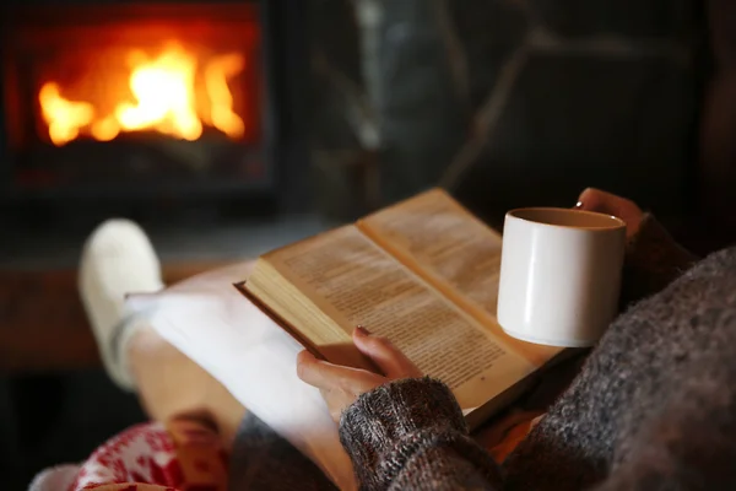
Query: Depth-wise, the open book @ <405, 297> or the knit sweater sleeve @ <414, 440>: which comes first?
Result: The knit sweater sleeve
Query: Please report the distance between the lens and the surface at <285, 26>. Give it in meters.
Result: 1.42 m
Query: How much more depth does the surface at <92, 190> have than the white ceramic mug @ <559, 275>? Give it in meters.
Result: 0.72 m
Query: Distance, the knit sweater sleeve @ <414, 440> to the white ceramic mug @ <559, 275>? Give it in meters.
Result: 0.16 m
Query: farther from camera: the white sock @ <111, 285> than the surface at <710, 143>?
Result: No
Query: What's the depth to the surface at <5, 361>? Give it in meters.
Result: 1.31 m
